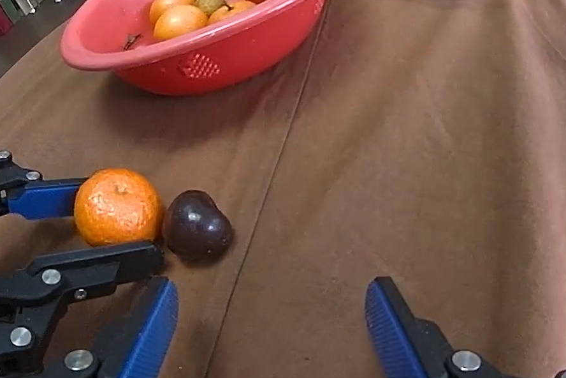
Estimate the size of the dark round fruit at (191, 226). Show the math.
Physical span ≈ 2.9 cm
Endpoints: (172, 201), (217, 258)
Span in the image = √((217 - 172)² + (258 - 201)²) = 73 px
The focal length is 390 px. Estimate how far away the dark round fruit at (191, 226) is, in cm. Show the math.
Depth = focal length × physical span / span in the image = 390 × 2.9 / 73 = 15.5 cm
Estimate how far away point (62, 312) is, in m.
0.119
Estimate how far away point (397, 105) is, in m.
0.179
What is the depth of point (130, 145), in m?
0.219
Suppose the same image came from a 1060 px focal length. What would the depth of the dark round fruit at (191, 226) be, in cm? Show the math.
Depth = focal length × physical span / span in the image = 1060 × 2.9 / 73 = 42.1 cm
